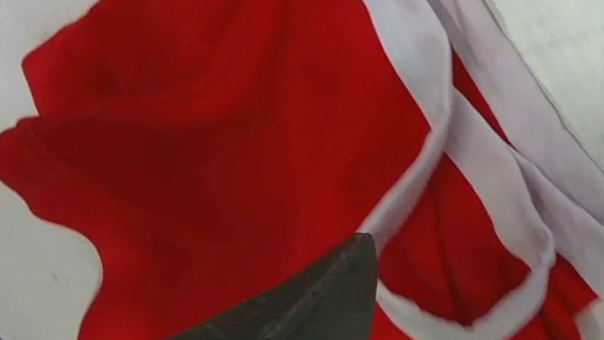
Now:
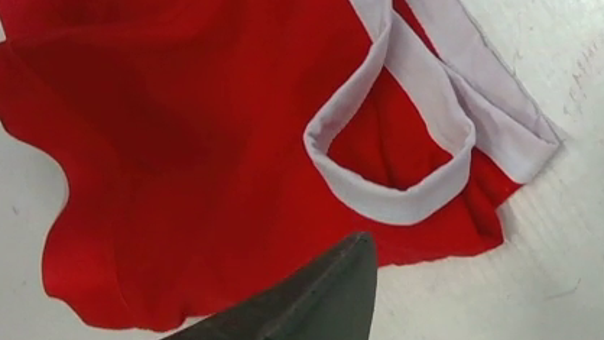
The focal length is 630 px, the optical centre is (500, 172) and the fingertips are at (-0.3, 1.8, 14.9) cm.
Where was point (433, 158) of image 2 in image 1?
[502, 266]
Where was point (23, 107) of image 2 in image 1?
[50, 190]
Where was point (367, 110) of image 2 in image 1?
[425, 205]
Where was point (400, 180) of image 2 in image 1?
[464, 292]
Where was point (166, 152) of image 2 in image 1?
[204, 238]
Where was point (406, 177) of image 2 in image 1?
[471, 288]
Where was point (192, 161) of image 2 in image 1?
[232, 250]
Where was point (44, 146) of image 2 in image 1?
[75, 226]
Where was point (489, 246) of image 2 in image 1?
out of view
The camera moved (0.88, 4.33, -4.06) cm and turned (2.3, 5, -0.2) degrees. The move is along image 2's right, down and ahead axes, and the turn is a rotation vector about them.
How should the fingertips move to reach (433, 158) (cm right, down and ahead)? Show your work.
In image 1: (502, 266)
Lens distortion: small
Corrected for the turn = (502, 266) rotated by (-2.3, -5, 0.2) degrees = (446, 292)
Disparity in y = 292 - 158 = 134 px
Pixels from centre = 292 - 172 = 120 px
Depth = (focal length * move down - pixels from centre * move ahead) / disparity = (630 * 4.33 - 120 * (-4.06)) / 134 = (2727.9 - (-487.2)) / 134 = 3215.1 / 134 = 24.0 cm
Right of the camera = (x - centre x) * depth / focal length = (433 - 500) * 24.0 / 630 = -2.6 cm
Down from the camera = (y - centre y) * depth / focal length = (158 - 172) * 24.0 / 630 = -0.5 cm
From the fingertips = (right, down, depth) - fingertips = (-2.6, -0.5, 24.0) - (-0.3, 1.8, 14.9) = (-2.3, -2.3, 9.1) cm
Between the fingers? no
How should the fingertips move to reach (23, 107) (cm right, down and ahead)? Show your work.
In image 1: (50, 190)
Lens distortion: small
Corrected for the turn = (50, 190) rotated by (-2.3, -5, 0.2) degrees = (-40, 216)
Disparity in y = 216 - 107 = 109 px
Pixels from centre = 216 - 172 = 44 px
Depth = (focal length * move down - pixels from centre * move ahead) / disparity = (630 * 4.33 - 44 * (-4.06)) / 109 = (2727.9 - (-178.64)) / 109 = 2906.54 / 109 = 26.7 cm
Right of the camera ~ -20.6 cm
Down from the camera ~ -2.8 cm
From the fingertips = (right, down, depth) - fingertips = (-20.6, -2.8, 26.7) - (-0.3, 1.8, 14.9) = (-20.3, -4.6, 11.8) cm
Between the fingers? no
